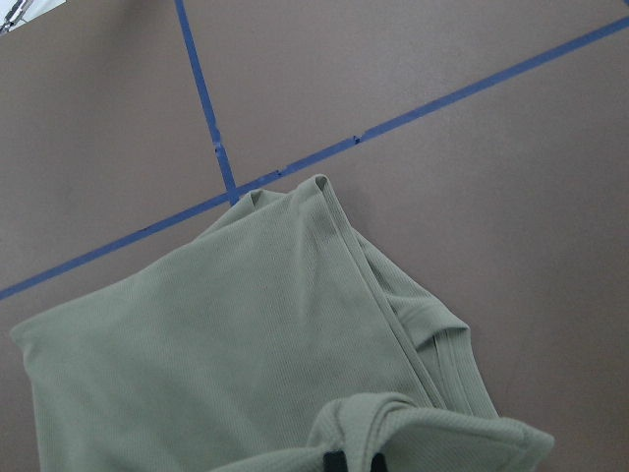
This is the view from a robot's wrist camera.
Q: Give the range difference of the spot at pixel x=12, y=307 relative to the spot at pixel x=509, y=414.
A: 14.4 centimeters
Q: Ranking the spot at pixel x=467, y=119 and the spot at pixel x=566, y=249 by distance from the camera, which comes out farther?
A: the spot at pixel x=467, y=119
Q: Along the optical axis, what's the offset from the spot at pixel x=367, y=345 to the spot at pixel x=86, y=315?
A: 7.5 centimeters
Q: Tell me if the spot at pixel x=293, y=296 is beyond 73 centimeters from the camera.
A: no
Q: How far is the spot at pixel x=293, y=296 located from the spot at pixel x=12, y=307?
A: 29.2 centimeters
Q: Using depth, how far is the spot at pixel x=566, y=249 from the spot at pixel x=467, y=119?
A: 13.7 centimeters
Q: How far is it from the spot at pixel x=86, y=315 over to the spot at pixel x=367, y=345?
A: 26.1 centimeters
